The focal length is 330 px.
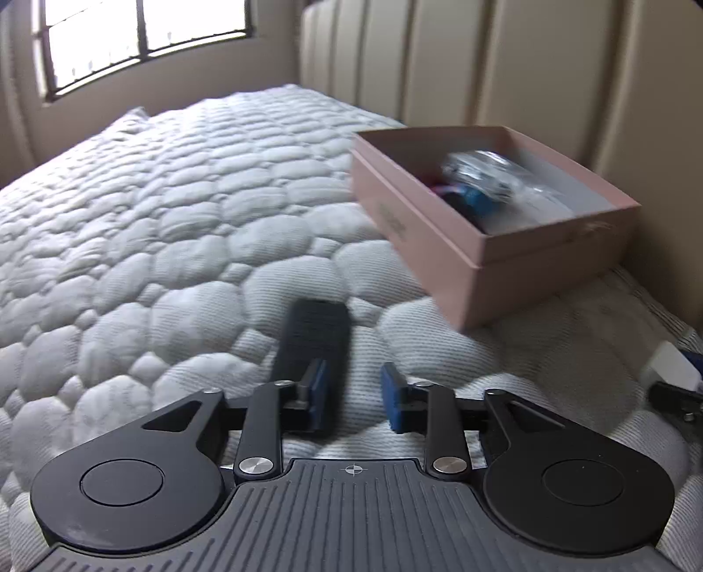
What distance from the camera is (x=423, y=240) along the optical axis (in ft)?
0.672

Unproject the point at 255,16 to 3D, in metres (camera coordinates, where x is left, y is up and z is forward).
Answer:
(0.574, 1.622, 1.366)

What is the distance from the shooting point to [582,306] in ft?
0.670

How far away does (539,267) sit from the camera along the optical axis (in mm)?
178

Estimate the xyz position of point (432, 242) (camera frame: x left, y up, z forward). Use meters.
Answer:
(-0.049, 0.030, 0.196)

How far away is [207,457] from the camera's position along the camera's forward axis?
60mm

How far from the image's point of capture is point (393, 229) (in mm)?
245

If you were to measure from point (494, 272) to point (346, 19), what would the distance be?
0.794m

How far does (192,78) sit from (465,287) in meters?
2.048

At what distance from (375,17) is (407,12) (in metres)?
0.123

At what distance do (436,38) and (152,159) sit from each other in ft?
1.725

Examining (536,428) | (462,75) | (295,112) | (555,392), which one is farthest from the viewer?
(295,112)

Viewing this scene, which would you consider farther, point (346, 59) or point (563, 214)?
point (346, 59)

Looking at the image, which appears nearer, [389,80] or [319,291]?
[319,291]

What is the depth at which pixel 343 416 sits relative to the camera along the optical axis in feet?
0.501

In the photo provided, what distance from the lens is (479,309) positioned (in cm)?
18.1

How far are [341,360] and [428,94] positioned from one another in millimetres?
462

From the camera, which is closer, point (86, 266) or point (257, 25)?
point (86, 266)

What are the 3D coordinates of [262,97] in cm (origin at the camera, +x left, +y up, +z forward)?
(27.4, 59.4, 85.6)

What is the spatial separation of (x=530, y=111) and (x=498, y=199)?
0.179 meters

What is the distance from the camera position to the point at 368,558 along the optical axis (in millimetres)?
39

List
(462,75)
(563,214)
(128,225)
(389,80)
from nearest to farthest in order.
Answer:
(563,214)
(128,225)
(462,75)
(389,80)

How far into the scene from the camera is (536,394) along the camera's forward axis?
15.7 cm
